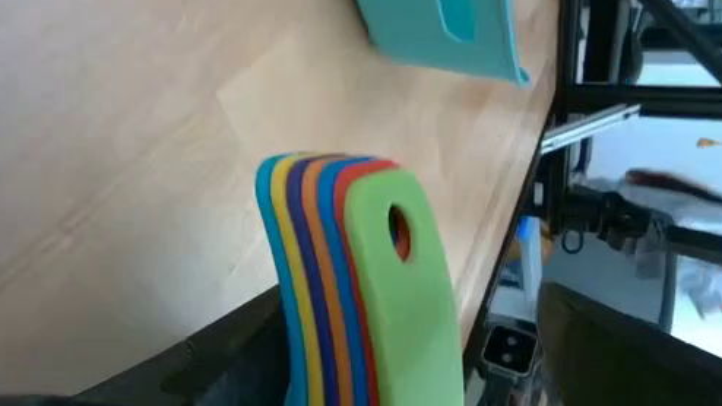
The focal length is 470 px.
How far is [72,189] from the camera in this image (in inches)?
3.75

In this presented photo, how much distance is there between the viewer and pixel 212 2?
0.120m

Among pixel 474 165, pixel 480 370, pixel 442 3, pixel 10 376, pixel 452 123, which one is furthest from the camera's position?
pixel 480 370

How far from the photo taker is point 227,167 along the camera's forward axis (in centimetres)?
13.2

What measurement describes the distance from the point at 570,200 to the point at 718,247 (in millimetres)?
230

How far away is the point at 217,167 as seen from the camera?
12.9 centimetres

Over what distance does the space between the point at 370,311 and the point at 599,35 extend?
1.020m

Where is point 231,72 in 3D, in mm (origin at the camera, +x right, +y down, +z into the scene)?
(-35, -35, 129)

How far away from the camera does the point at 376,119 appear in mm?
207

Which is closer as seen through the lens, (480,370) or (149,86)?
(149,86)

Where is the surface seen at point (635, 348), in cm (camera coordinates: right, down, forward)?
(4.2, 2.2, 7.1)

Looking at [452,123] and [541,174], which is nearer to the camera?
[452,123]

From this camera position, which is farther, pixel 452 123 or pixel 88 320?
pixel 452 123

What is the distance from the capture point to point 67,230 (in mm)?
96

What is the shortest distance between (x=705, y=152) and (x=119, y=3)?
366.4 cm

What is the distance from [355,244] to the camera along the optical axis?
7.5 centimetres

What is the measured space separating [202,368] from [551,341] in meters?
0.071

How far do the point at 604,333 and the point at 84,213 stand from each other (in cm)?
10.2

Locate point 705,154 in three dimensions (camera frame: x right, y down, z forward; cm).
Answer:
(221.2, -31.5, 296.8)

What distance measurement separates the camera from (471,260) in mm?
392

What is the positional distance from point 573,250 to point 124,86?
90.4 centimetres

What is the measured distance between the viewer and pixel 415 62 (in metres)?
0.185

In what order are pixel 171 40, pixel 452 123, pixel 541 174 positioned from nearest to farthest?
pixel 171 40 → pixel 452 123 → pixel 541 174
